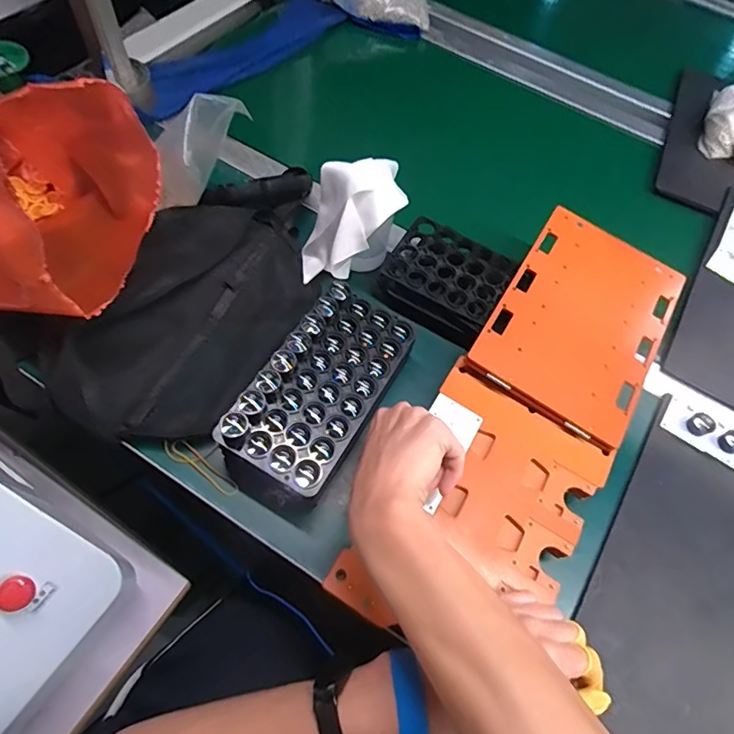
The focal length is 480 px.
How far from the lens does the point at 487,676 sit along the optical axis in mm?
245

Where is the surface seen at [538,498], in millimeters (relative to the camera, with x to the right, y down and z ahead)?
(151, 116, 424)

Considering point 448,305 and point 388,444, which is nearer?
point 388,444

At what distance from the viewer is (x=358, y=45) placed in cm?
82.6

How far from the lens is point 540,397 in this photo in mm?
456

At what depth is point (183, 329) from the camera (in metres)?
0.487

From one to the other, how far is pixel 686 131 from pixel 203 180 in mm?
737

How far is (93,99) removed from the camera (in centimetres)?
43.8

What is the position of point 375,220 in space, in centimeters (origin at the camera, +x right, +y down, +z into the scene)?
(0.9, -14.5, 47.6)

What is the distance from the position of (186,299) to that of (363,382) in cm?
20.6

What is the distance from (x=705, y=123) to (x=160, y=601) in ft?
3.310

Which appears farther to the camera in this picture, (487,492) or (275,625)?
(275,625)

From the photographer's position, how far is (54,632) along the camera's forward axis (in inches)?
18.20

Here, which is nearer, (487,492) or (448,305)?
(487,492)

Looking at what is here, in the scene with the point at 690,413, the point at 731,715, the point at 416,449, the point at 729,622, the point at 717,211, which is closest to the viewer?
the point at 416,449

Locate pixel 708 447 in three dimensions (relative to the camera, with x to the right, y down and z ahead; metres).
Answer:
(0.349, 0.082, 0.491)

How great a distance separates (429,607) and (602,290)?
0.386m

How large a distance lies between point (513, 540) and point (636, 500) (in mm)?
153

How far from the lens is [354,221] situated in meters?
0.479

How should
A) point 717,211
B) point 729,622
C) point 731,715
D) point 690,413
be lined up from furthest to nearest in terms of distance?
point 717,211 → point 690,413 → point 729,622 → point 731,715

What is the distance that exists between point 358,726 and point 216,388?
30.2cm

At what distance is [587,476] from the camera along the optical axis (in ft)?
1.427

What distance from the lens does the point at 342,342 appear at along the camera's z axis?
0.455 meters
